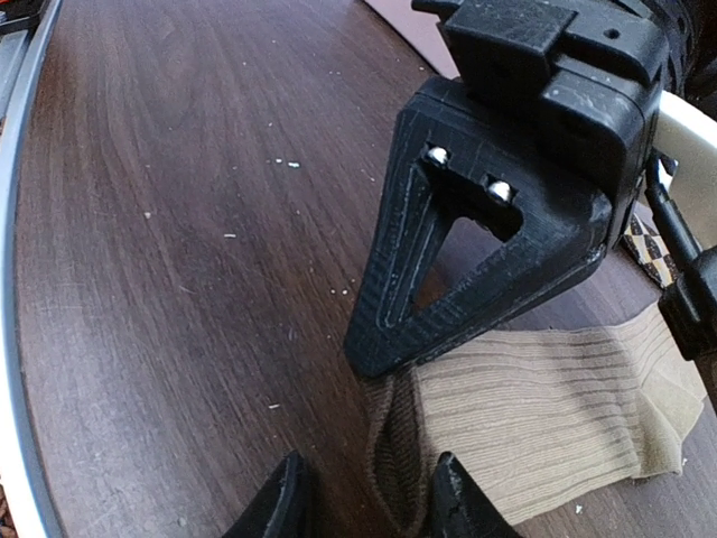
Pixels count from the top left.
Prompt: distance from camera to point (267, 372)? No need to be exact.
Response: 4 in

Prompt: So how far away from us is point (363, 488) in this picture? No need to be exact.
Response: 4 in

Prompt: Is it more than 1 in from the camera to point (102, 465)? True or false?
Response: True

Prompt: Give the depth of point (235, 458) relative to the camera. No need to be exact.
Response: 4 in

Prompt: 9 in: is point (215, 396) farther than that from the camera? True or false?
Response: False

